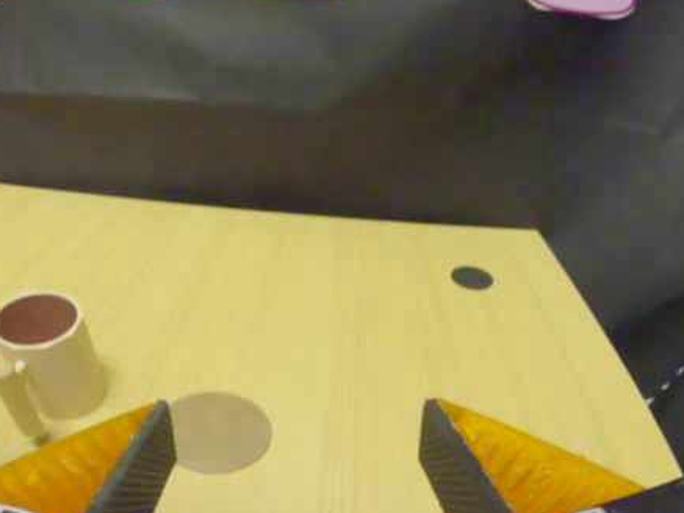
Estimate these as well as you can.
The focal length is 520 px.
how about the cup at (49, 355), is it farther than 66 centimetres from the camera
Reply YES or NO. NO
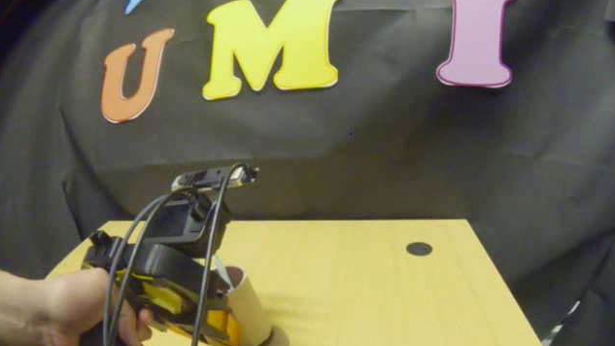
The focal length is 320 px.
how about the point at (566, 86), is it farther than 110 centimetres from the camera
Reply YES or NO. NO
